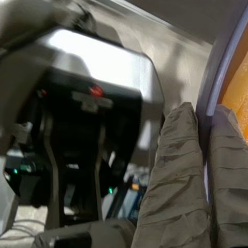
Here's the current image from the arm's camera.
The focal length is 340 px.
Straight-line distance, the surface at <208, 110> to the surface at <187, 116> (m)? 0.008 m.
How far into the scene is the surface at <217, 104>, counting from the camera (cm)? 11.8 cm.
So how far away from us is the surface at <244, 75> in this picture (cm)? 12.6 cm.
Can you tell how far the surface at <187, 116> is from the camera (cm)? 11.8 cm.
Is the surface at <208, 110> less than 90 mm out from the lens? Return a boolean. False
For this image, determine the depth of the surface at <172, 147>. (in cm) 10.7 cm.
